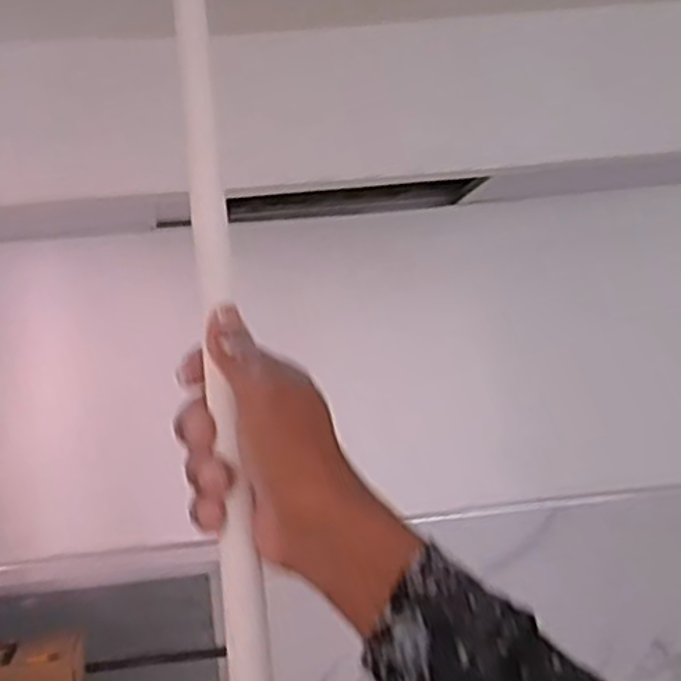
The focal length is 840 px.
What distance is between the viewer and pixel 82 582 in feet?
5.203

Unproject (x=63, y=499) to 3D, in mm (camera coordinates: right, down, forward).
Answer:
(-520, 287, 1570)

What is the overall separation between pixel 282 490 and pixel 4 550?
4.310 feet

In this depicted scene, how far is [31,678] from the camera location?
55.80 inches

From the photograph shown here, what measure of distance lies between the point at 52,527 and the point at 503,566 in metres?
0.938

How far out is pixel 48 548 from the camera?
1561 millimetres

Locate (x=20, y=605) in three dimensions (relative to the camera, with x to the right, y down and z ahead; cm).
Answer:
(-64.4, 51.5, 170.1)

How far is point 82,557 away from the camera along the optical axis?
1.581 m

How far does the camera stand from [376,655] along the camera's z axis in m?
0.389

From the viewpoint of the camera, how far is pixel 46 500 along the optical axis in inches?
61.44

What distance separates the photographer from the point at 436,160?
1860 millimetres

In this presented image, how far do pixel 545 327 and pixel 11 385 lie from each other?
3.699 feet

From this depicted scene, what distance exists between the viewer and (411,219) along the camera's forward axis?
1.959 meters

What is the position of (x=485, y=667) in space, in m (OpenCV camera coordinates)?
(0.052, 0.123, 0.368)

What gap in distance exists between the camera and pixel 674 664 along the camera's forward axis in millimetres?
1898

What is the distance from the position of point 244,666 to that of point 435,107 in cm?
156.4

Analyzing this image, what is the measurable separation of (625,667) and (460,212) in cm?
94.6
